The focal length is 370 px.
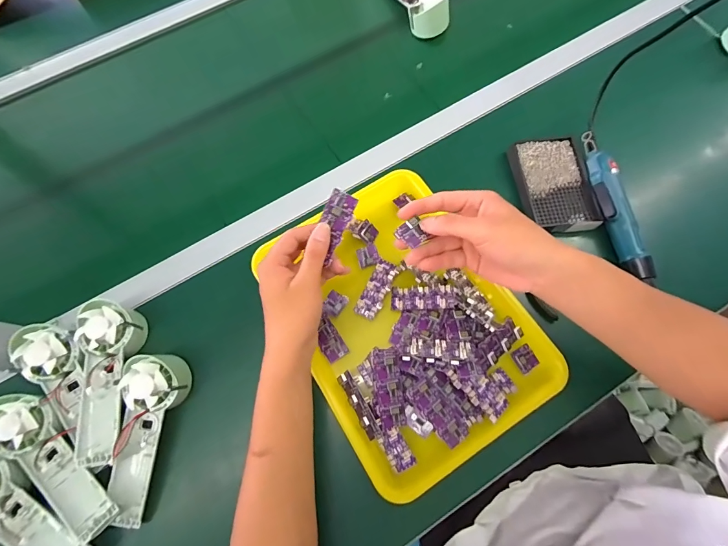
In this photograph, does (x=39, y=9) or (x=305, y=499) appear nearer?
(x=305, y=499)

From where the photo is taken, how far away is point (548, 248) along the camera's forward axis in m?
0.325

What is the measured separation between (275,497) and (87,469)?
0.214 meters

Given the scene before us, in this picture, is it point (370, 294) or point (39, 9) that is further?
point (39, 9)

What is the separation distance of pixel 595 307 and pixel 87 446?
53.0 cm

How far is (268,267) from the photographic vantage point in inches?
13.93

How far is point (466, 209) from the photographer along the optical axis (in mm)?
352

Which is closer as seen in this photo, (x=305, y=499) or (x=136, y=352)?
(x=305, y=499)

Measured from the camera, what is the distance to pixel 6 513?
375mm

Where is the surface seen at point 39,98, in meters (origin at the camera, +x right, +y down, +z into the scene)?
(-0.618, -0.333, 0.697)

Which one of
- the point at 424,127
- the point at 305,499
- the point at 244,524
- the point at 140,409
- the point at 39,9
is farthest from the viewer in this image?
the point at 39,9

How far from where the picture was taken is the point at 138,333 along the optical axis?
1.438ft

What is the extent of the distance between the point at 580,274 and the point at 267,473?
1.079ft

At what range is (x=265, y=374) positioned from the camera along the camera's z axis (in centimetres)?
33.9

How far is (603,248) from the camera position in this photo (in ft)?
1.622

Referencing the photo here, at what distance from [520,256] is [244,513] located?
1.086 feet

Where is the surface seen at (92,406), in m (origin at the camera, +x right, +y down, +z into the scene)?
(-0.303, 0.149, 0.409)

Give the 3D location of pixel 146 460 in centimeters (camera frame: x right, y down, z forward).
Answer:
(-23.5, 20.3, 39.7)

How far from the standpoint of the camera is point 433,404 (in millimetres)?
401

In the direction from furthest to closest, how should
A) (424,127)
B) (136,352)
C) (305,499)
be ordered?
(424,127)
(136,352)
(305,499)

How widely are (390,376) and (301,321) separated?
12.2cm

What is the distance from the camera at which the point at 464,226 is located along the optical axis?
327 millimetres

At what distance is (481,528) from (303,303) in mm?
361
